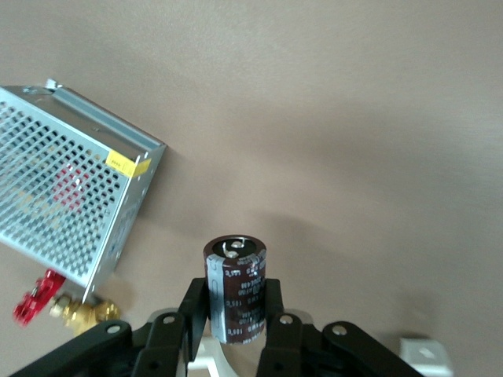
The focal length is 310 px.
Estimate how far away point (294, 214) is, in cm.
21.9
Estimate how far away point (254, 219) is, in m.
0.225
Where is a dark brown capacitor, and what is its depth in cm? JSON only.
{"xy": [236, 270], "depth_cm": 13.6}
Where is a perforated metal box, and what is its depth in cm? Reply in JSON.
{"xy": [63, 196], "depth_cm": 20.4}
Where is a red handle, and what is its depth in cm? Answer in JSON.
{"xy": [39, 297], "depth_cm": 23.8}
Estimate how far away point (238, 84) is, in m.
0.197
